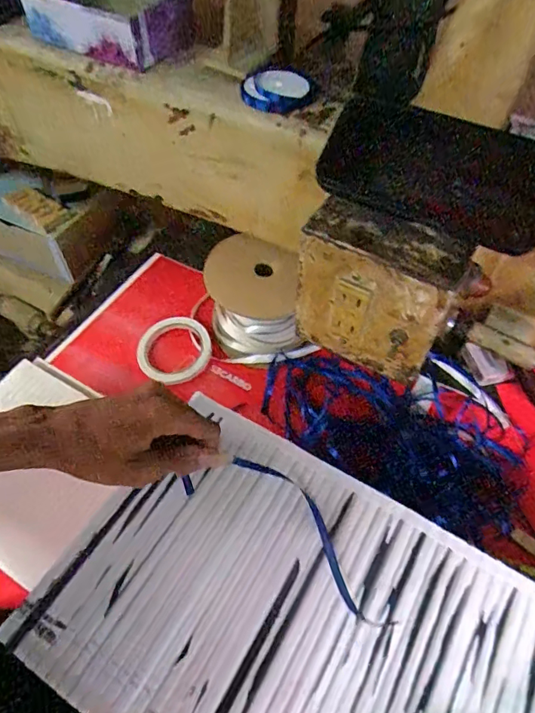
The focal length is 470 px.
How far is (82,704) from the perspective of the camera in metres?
0.31

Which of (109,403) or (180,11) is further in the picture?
(180,11)

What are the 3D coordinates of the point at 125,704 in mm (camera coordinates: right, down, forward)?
(-92, 225, 307)

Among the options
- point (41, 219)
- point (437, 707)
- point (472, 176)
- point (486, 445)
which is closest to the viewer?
point (437, 707)

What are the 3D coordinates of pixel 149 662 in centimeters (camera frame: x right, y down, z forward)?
(-8.0, 20.8, 32.2)

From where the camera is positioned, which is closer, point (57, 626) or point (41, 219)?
point (57, 626)

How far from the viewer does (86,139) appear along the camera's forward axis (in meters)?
0.56

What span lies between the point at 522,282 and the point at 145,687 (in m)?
0.42

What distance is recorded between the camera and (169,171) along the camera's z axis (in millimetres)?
534

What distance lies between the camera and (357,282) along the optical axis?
14.23 inches

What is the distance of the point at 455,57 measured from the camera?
33.6 centimetres

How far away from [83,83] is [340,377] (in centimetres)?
44.0

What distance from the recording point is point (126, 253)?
914 mm

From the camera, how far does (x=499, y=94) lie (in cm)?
33.7

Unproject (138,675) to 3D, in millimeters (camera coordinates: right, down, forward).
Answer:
(-86, 213, 318)

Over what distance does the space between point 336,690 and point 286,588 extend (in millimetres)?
69

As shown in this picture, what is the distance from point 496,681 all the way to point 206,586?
205mm

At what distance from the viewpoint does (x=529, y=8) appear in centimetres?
30.2

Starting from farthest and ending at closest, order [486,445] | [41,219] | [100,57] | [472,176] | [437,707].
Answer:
[41,219], [486,445], [100,57], [472,176], [437,707]

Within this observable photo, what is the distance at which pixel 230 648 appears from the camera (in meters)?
0.33

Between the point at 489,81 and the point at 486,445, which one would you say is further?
the point at 486,445

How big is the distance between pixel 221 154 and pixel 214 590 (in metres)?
0.40

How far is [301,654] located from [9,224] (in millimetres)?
909
